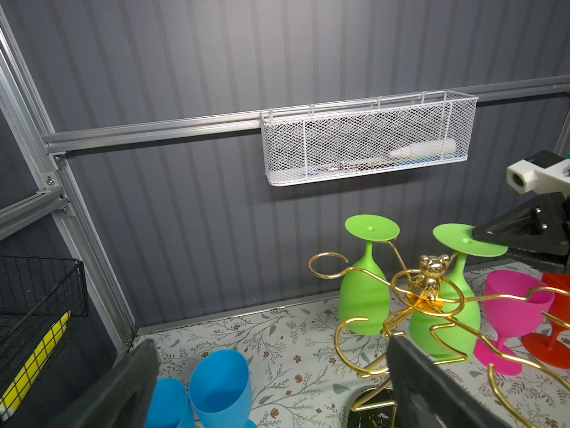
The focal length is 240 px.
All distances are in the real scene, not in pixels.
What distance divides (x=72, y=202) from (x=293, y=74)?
0.52 metres

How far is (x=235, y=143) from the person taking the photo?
20.35 inches

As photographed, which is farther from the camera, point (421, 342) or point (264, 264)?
point (264, 264)

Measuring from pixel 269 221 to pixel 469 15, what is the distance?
1.892 feet

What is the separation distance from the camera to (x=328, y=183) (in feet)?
1.94

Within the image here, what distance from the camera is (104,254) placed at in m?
0.56

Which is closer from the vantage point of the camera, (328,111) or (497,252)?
(497,252)

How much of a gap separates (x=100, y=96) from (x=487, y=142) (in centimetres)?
87.8

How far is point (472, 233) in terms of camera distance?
1.080ft

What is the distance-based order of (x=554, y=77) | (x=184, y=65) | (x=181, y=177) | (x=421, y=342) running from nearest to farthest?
(x=421, y=342)
(x=184, y=65)
(x=181, y=177)
(x=554, y=77)

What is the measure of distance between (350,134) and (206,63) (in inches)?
11.85

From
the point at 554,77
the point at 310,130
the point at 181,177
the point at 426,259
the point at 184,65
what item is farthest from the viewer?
the point at 554,77

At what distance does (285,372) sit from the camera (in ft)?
1.64

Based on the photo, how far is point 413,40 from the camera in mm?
503

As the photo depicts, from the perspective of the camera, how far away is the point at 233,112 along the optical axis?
19.43 inches

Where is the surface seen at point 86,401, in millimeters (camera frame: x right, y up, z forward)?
(-53, -47, 61)

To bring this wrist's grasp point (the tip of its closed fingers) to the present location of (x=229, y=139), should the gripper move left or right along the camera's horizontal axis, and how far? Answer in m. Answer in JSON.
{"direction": "left", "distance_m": 0.114}

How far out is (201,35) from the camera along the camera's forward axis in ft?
1.43

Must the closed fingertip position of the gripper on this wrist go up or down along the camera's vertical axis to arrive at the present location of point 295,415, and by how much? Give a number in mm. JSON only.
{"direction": "down", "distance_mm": 287}

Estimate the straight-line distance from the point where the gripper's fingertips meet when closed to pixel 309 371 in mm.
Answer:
482

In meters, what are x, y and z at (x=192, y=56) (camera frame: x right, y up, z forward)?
(-0.176, 0.278, 0.446)

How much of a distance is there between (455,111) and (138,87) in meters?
0.59

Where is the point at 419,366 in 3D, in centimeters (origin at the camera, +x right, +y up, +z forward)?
(4.2, -4.5, 7.9)

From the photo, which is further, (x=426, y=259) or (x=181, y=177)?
(x=181, y=177)

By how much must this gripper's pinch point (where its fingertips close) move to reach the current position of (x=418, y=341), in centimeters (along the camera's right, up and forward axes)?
(18.4, -10.9, 23.8)

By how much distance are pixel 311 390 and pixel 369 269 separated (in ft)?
0.87

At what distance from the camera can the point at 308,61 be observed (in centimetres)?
48.3
